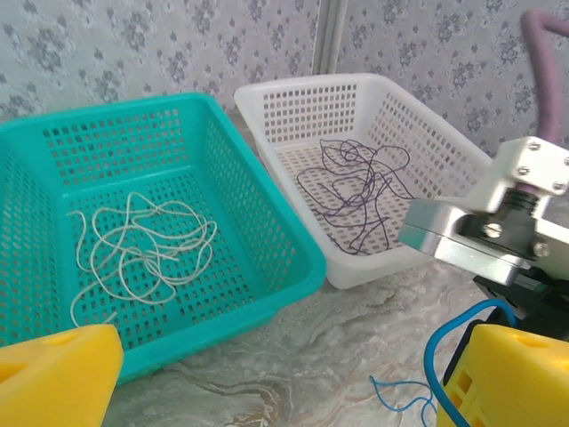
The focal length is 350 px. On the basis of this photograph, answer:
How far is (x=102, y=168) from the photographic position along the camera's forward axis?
0.472 meters

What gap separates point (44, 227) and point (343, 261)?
0.338 metres

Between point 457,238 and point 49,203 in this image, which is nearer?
point 457,238

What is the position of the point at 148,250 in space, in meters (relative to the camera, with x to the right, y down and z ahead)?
(-0.166, 0.043, 0.414)

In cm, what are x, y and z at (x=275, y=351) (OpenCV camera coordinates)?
(-1.4, 13.7, 34.6)

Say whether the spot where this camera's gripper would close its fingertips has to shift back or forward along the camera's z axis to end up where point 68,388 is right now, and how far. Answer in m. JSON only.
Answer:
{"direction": "back", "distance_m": 0.019}

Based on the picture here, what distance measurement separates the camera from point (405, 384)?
0.334 meters

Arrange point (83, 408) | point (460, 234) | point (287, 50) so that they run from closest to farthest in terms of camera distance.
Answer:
point (83, 408), point (460, 234), point (287, 50)

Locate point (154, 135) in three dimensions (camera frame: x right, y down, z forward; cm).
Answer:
(-18.6, -10.8, 48.1)

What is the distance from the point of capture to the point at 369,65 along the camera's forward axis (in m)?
0.754

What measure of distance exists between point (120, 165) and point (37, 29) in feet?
0.581

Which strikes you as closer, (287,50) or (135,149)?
(135,149)

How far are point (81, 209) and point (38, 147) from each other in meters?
0.089

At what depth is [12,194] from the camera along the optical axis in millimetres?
358

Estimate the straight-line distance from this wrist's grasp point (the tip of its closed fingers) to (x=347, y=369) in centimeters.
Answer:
27.9

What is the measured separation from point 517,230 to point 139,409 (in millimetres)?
322

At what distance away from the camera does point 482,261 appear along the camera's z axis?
0.438 feet

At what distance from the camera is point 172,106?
47.3 cm

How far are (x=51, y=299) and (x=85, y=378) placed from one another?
320 millimetres

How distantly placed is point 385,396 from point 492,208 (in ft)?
0.868

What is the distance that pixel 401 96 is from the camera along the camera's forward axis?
54.4 centimetres

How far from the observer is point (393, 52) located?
2.313ft

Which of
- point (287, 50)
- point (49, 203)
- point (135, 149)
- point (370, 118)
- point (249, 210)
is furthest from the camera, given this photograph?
point (287, 50)

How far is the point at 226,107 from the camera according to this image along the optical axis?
0.681 meters

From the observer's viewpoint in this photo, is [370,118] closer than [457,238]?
No

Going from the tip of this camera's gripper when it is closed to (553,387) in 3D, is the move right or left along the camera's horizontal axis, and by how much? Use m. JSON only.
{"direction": "right", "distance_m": 0.048}

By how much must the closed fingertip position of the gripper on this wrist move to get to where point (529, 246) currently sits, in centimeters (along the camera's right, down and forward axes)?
(8.5, -2.3, 3.1)
